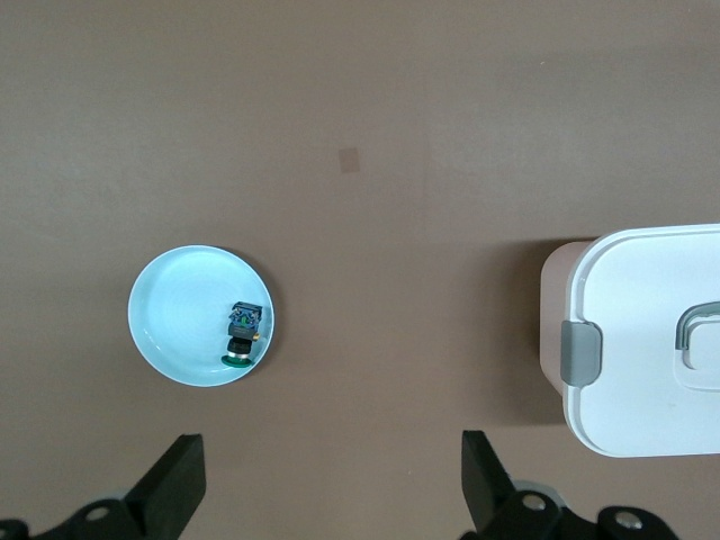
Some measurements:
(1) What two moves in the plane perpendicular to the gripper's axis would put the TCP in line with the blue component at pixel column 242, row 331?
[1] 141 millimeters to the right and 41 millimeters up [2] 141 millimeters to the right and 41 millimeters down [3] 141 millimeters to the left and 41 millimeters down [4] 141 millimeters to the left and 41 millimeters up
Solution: [3] 141 millimeters to the left and 41 millimeters down
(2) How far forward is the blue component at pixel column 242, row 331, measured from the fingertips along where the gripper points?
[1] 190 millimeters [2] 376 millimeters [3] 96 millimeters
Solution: [2] 376 millimeters
